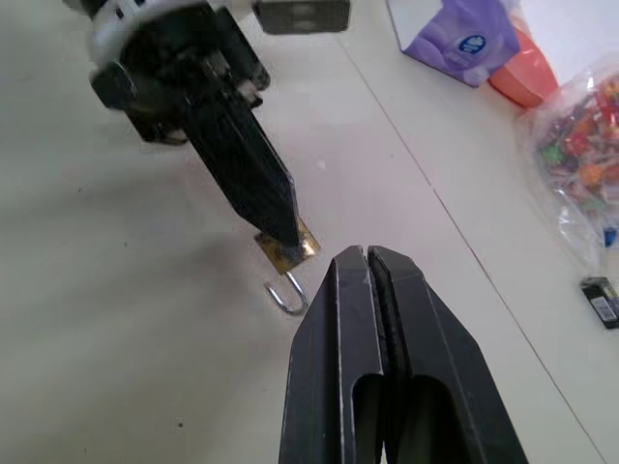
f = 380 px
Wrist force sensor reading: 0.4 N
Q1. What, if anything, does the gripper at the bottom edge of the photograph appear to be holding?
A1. Nothing visible

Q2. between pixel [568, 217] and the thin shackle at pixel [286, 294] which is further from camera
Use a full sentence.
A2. In this photo, of pixel [568, 217] and the thin shackle at pixel [286, 294], the more distant one is pixel [568, 217].

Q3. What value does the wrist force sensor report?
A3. The wrist force sensor reports 0.4 N.

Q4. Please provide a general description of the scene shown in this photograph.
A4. A dark gripper extends into view from the bottom edge, while a second robotic arm at the upper left holds a brass-coloured object with a curved silver hook. To the right are a clear bag of multicoloured items, a purple package, an orange-red object and a small black item with a pale label.

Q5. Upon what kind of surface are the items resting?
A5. A pale, off-white surface

